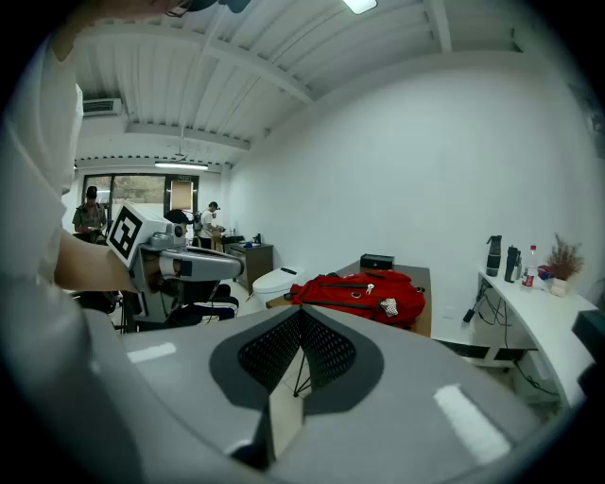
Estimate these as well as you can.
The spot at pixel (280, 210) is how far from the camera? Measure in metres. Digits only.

2.1

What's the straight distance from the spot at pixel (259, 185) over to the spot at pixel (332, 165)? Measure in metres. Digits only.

1.5

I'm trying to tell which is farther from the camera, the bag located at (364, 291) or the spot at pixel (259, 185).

spot at pixel (259, 185)

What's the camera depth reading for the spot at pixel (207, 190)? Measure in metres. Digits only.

3.7

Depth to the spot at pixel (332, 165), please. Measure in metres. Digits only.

1.4

